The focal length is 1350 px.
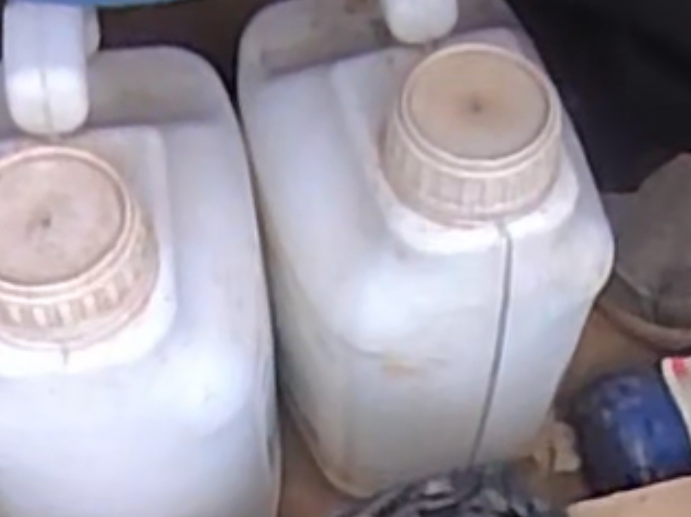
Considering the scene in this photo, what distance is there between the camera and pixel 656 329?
0.748 m

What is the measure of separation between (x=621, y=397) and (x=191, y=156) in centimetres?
26.0

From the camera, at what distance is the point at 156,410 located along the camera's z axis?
0.499 meters

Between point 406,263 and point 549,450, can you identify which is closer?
point 406,263

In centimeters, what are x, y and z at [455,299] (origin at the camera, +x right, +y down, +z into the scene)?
(4.3, 1.6, 52.9)

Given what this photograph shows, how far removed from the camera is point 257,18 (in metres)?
0.624

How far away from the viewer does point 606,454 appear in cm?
66.7

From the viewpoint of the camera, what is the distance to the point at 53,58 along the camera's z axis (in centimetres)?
50.1

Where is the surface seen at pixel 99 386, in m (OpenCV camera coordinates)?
(-0.087, 0.045, 0.485)

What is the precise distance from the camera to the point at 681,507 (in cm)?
58.6

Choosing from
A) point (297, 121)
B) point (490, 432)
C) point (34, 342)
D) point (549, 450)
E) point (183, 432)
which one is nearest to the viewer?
point (34, 342)

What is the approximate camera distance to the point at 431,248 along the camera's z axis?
50.8 centimetres

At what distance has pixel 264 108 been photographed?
0.591 m

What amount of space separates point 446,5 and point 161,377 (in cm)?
18.4

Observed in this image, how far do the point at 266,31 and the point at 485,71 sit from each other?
0.504 feet

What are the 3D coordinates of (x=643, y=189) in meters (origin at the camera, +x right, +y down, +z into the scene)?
(0.172, -0.040, 0.768)

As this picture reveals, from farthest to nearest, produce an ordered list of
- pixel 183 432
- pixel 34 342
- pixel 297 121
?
pixel 297 121
pixel 183 432
pixel 34 342

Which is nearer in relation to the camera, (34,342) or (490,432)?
(34,342)

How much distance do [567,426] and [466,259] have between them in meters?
0.249

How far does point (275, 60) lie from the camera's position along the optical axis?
614 mm

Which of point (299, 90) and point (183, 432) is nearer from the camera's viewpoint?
point (183, 432)

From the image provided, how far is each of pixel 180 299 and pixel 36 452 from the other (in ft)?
0.264

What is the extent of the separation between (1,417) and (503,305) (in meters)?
0.197
